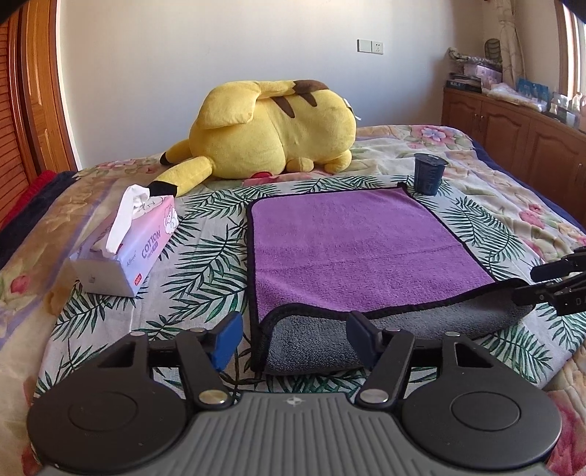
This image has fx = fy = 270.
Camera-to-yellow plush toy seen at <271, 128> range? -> 540 mm, roughly.
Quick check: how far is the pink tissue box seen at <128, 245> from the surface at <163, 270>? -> Somewhere around 60 mm.
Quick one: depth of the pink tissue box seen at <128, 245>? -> It's roughly 256 mm from the lens.
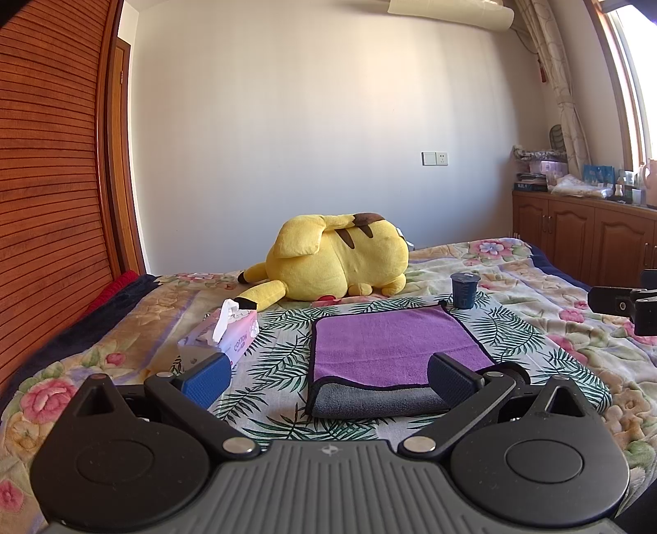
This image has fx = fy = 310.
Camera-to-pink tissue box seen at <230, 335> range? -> 479 mm, roughly.
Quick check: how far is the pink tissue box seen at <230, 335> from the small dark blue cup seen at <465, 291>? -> Somewhere around 479 mm.
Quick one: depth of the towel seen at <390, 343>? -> It's roughly 514 mm from the lens.
